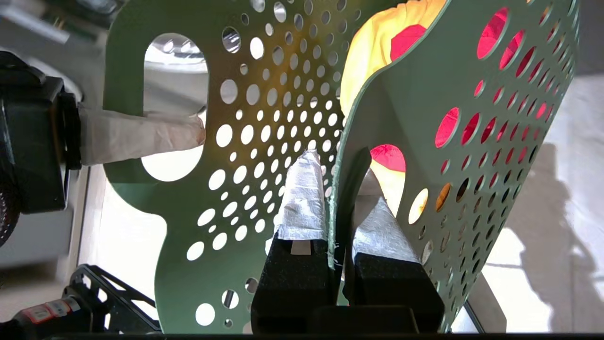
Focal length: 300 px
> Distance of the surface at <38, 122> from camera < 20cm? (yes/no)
Yes.
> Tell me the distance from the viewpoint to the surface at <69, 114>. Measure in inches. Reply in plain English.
The range from the camera to the surface at <69, 114> is 5.8in.
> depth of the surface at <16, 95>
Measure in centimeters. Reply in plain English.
The camera is separated from the surface at <16, 95> by 12.4cm.
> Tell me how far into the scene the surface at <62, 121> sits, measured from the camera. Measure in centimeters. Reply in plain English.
From the viewpoint of this photo, the surface at <62, 121> is 14.5cm away.
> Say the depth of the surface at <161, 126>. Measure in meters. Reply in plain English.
From where the picture was taken, the surface at <161, 126> is about 0.188m away.
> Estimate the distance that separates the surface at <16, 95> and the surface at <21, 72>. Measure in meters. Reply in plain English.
The distance of the surface at <16, 95> from the surface at <21, 72> is about 0.011m.
